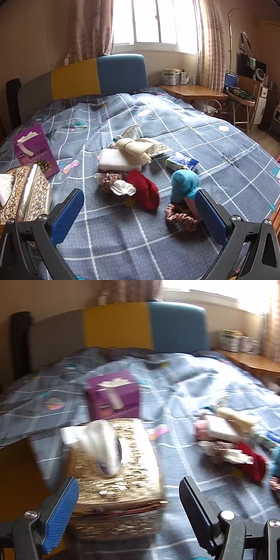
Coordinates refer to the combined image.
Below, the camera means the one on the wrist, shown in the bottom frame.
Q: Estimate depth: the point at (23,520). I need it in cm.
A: 6.0 cm
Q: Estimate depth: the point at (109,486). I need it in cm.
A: 17.8 cm
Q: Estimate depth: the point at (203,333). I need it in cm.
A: 99.5 cm
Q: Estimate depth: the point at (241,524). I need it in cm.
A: 6.1 cm
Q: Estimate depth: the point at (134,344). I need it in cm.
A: 97.0 cm
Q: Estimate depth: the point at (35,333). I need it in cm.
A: 88.3 cm
